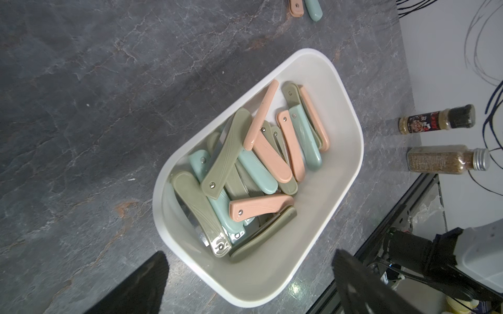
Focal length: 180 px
Prompt: how long is the white storage box
(Unit: cm) A rough figure will do. Just the number.
Response: 25

